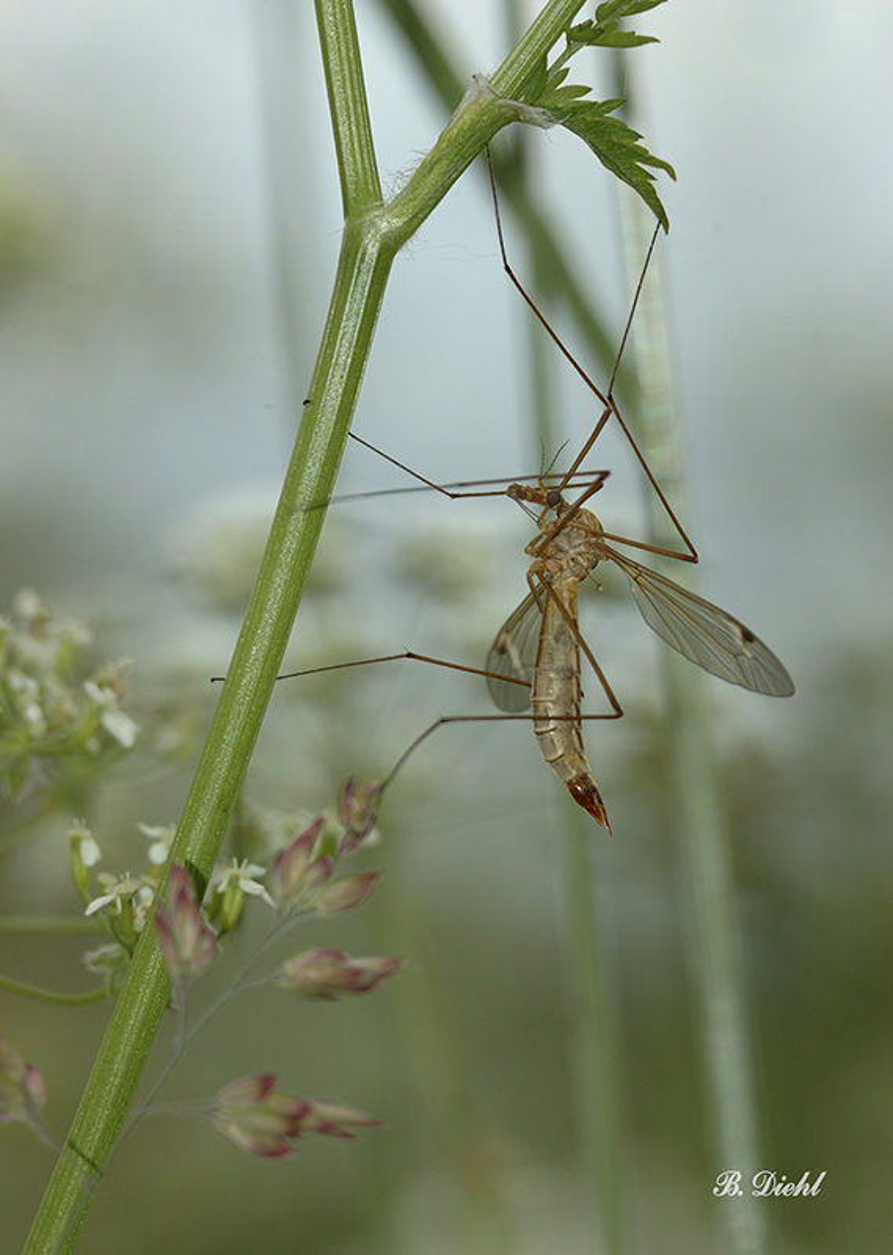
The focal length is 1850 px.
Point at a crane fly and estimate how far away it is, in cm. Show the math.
Position in the image: (553, 598)
Endpoints: (487, 156), (600, 824)
Size in the image = √((600 − 487)² + (824 − 156)²) = 677 px
Real size ≈ 5.2 cm
Depth = focal length × real size ÷ size in the image = 1850 × 5.2 ÷ 677 = 14.2 cm
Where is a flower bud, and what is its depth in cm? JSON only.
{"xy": [336, 973], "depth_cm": 10.0}
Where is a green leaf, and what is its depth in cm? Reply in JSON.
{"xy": [619, 151], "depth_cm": 10.1}
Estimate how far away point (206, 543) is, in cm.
18.0
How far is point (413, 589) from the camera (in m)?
0.181
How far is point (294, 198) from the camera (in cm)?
16.1
